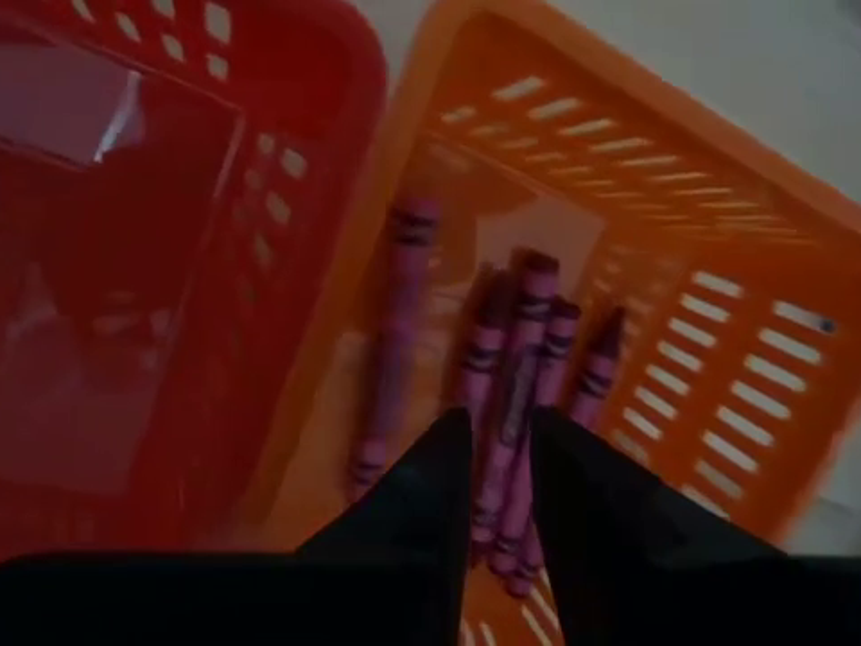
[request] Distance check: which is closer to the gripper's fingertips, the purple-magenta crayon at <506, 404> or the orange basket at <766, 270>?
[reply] The purple-magenta crayon.
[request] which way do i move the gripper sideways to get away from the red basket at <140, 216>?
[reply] Right.
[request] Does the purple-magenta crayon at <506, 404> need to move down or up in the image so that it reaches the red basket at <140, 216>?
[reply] Up.
